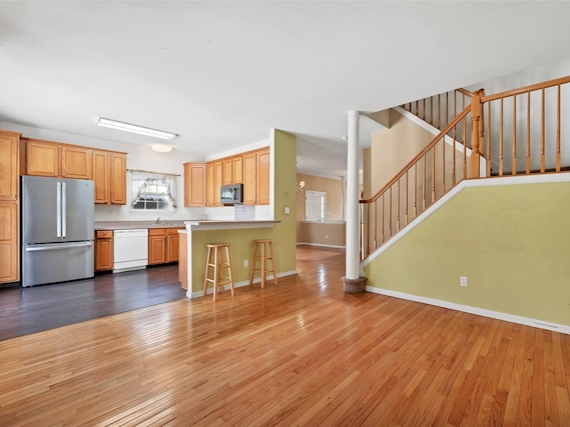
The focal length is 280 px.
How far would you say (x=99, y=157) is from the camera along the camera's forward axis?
5403 millimetres

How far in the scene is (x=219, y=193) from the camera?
20.5 ft

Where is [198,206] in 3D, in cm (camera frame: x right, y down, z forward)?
(-213, -18, 698)

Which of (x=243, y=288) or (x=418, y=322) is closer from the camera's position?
(x=418, y=322)

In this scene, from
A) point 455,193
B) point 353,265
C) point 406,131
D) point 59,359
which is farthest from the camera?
point 406,131

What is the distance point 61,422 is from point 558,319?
4071 millimetres

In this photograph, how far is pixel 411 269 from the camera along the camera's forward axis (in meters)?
3.67

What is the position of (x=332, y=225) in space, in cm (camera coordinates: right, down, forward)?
(158, 39, 923)

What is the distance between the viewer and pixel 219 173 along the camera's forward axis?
631 centimetres

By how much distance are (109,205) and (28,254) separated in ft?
5.54

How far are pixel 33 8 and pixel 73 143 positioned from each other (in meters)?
3.95

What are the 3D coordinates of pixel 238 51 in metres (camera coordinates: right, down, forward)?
(-0.41, -1.45, 2.50)

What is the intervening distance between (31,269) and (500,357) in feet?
19.8

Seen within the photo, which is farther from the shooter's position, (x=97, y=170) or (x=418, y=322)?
(x=97, y=170)

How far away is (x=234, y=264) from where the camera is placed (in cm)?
435

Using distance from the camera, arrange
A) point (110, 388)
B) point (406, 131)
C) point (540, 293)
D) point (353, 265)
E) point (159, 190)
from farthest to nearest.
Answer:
point (159, 190) → point (406, 131) → point (353, 265) → point (540, 293) → point (110, 388)

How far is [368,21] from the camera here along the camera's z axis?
2.11 m

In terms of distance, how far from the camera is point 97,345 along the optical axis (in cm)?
246

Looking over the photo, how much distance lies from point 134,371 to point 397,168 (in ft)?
15.3

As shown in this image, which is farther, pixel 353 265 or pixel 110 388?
pixel 353 265

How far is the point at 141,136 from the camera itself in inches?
211

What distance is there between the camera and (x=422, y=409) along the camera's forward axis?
5.37ft

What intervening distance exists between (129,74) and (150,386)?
9.46ft
